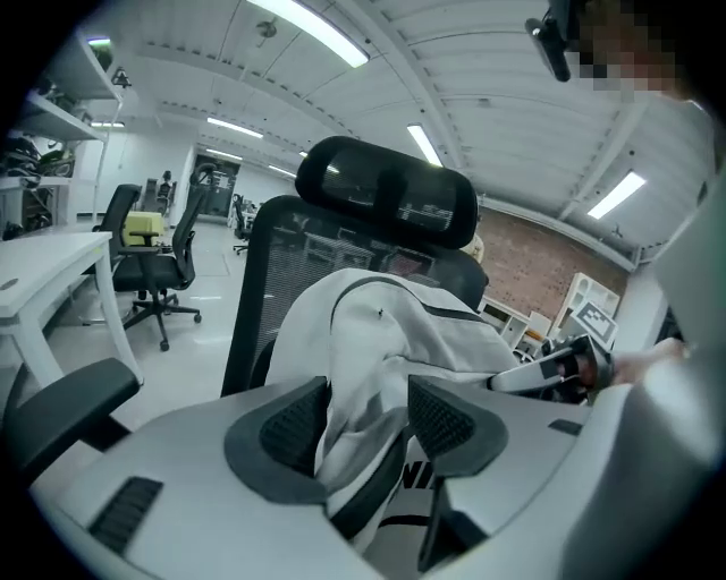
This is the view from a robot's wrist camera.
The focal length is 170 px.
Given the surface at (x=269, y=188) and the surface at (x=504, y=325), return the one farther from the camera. surface at (x=269, y=188)
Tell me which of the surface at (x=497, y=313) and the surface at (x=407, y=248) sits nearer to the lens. surface at (x=407, y=248)
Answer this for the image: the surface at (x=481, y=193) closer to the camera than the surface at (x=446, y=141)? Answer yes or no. No.
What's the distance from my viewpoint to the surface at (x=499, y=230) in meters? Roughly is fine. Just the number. 2.8
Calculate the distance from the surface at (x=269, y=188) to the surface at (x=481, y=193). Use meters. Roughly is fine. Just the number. 6.0
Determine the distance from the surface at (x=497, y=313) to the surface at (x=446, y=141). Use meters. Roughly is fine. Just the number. 3.0
